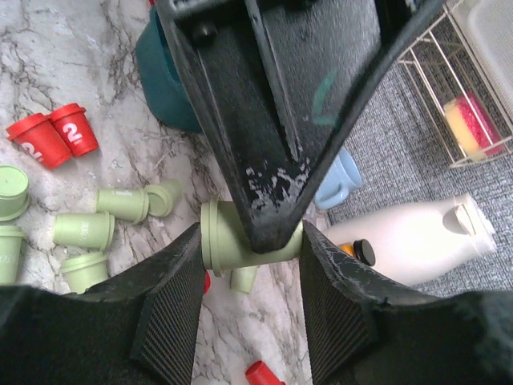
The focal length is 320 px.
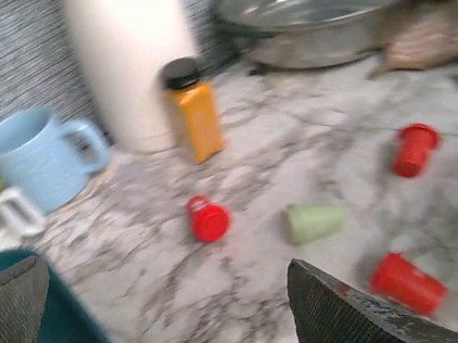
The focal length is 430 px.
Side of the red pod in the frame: right.
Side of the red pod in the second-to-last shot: left.
